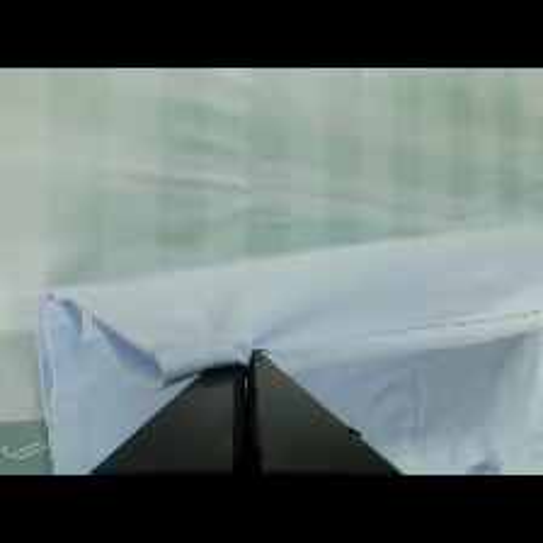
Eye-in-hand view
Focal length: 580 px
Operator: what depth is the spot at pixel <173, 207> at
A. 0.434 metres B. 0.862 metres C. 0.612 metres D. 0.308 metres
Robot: A
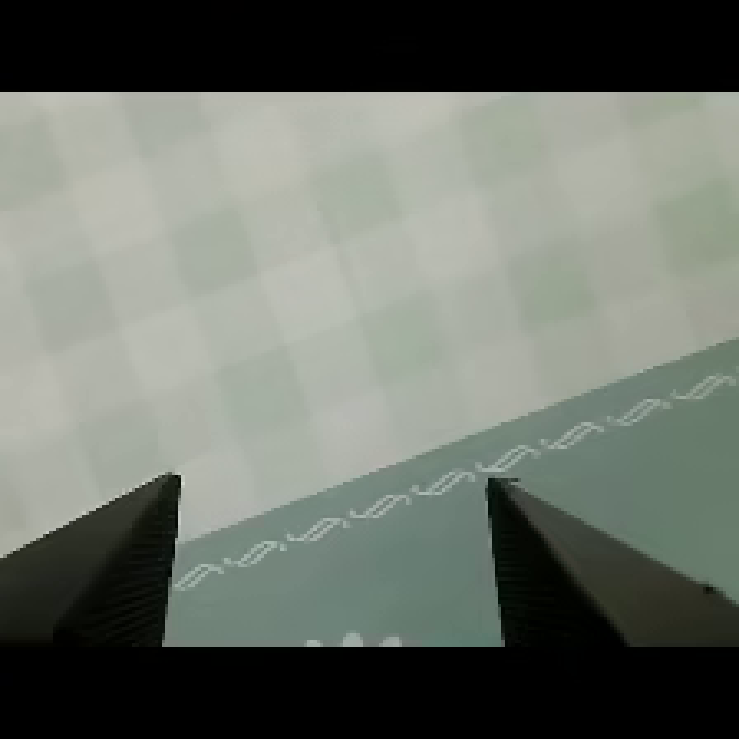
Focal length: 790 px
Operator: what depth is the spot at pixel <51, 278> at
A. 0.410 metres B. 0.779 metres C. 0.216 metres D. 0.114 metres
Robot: A
